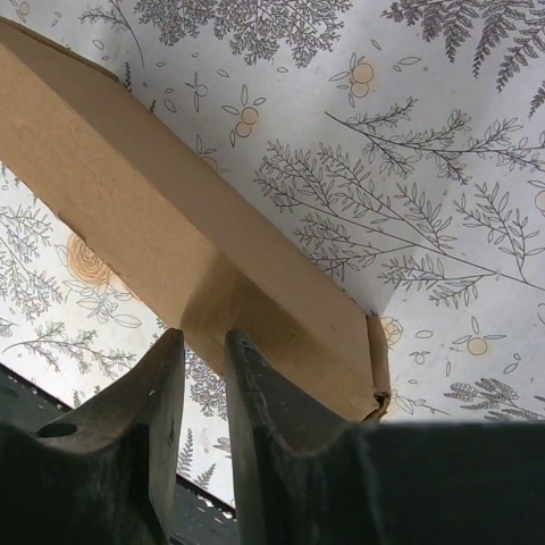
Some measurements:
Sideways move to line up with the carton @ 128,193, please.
Just about 2 centimetres left.
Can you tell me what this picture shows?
A robot's or hand-held gripper's dark fingers are beside a long cardboard box lying on a surface with a botanical pattern.
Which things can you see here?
A cardboard box, two gripper fingers, a plant-patterned surface
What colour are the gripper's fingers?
Black or dark grey
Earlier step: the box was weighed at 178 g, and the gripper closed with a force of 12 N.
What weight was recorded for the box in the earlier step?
178 g
